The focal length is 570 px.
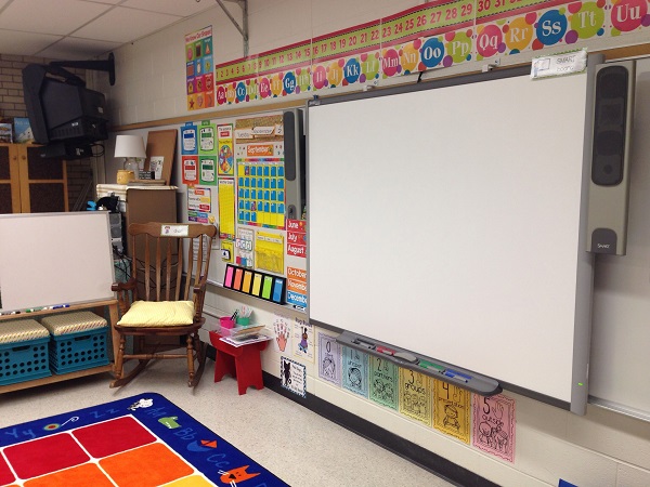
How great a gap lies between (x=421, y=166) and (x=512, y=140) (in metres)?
0.44

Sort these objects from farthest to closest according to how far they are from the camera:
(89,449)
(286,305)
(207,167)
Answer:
(207,167) → (286,305) → (89,449)

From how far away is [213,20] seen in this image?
3914 mm

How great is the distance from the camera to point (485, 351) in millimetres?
2270

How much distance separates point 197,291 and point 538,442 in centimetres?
228

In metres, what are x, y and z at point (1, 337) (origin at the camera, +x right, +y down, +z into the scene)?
(-1.93, 0.56, 3.43)

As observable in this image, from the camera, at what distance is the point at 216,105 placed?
399 centimetres

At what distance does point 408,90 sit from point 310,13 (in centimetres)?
101

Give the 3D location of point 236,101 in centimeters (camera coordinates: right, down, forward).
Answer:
(-58, -94, 378)

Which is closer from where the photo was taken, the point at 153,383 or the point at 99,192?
the point at 153,383

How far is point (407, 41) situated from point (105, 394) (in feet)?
9.11

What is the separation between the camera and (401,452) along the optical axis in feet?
9.38

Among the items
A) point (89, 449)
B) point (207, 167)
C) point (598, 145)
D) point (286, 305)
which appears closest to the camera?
point (598, 145)

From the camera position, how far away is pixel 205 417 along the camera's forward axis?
3.30 m

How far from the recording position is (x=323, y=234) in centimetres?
301

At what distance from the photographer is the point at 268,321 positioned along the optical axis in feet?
12.3

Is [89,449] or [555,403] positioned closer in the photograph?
[555,403]

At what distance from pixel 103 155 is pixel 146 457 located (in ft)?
12.3

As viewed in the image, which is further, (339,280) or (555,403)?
(339,280)

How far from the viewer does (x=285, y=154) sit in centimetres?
317

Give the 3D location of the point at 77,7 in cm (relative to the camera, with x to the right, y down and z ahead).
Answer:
(-166, -159, 385)

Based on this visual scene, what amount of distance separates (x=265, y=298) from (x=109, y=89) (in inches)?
122

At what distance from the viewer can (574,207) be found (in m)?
1.93
